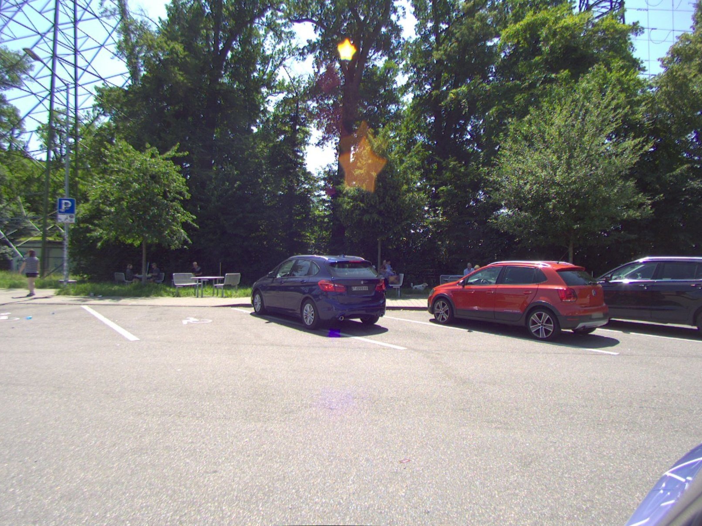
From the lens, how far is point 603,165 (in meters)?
16.9

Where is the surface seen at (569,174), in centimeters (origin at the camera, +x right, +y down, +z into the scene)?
(779, -304, 1594)

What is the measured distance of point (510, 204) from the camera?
18606mm

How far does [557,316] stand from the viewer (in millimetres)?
8304

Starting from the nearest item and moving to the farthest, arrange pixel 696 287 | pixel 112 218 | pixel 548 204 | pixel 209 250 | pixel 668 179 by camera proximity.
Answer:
pixel 696 287
pixel 112 218
pixel 548 204
pixel 668 179
pixel 209 250

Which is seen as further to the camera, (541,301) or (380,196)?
(380,196)

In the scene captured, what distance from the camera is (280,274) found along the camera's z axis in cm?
1082

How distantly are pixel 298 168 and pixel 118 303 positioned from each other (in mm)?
15567

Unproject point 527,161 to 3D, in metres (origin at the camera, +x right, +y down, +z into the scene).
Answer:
(7.43, -4.14, 18.79)

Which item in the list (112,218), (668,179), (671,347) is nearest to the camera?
(671,347)

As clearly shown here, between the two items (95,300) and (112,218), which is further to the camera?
(112,218)

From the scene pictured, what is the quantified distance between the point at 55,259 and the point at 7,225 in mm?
6064

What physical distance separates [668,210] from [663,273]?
13954 millimetres

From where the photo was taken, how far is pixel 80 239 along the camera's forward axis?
29.1 metres

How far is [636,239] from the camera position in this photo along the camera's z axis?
67.2ft

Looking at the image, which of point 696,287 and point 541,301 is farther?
point 696,287

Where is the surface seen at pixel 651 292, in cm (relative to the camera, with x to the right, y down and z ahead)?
(637, 59, 959)

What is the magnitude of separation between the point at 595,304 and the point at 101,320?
415 inches

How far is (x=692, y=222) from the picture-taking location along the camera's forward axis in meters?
24.4

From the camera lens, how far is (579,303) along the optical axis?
8237mm

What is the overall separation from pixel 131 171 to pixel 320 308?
531 inches

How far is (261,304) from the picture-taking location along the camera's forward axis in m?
11.3

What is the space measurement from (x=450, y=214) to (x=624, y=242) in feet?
29.9
